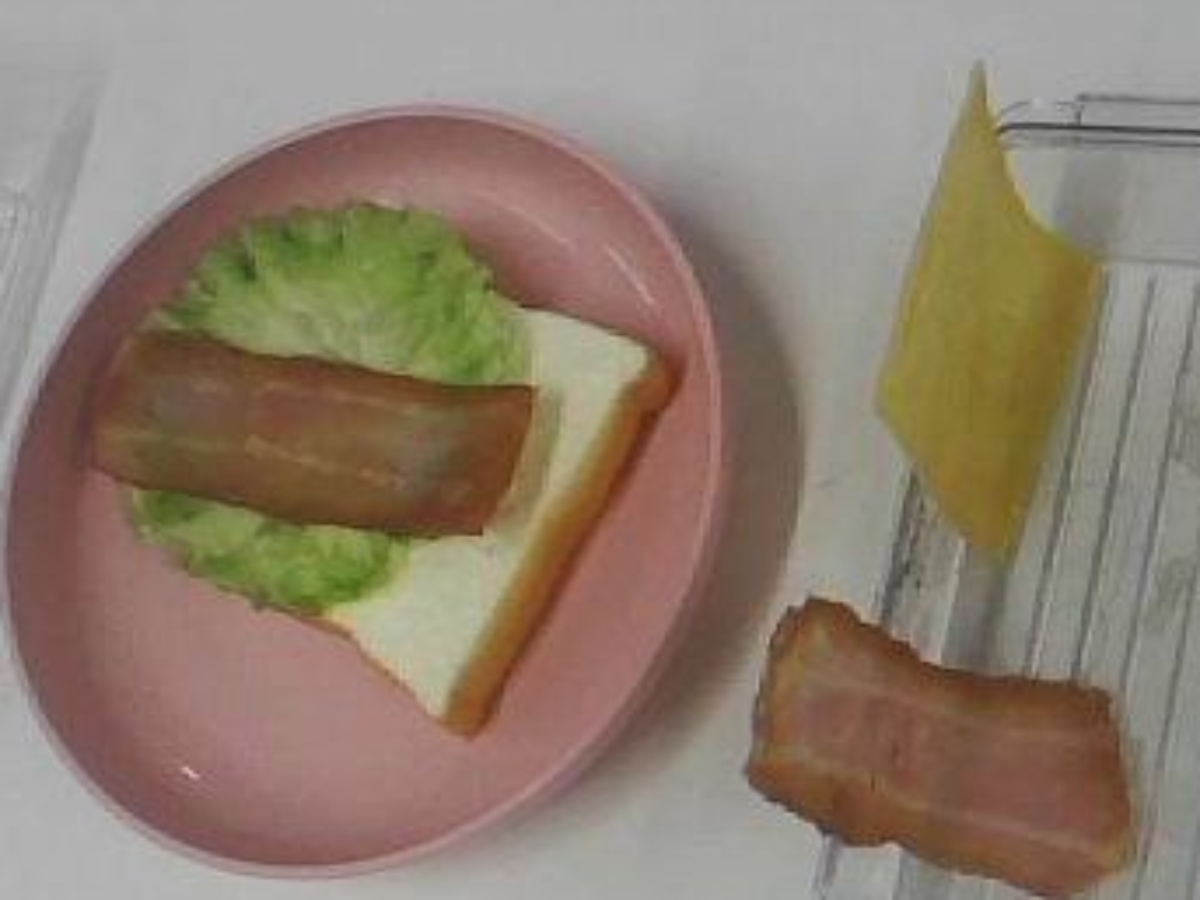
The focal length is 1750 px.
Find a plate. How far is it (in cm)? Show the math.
Position in the image: (222, 719)
Edges: (363, 113), (363, 866)
Size in pixels = 866 - 113 = 753 px
Real size ≈ 20.1 cm
Depth = focal length · real size / size in pixels = 1750 · 20.1 / 753 = 46.7 cm
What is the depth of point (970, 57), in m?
0.451
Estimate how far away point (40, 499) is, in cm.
47.8
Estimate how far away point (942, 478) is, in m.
0.379
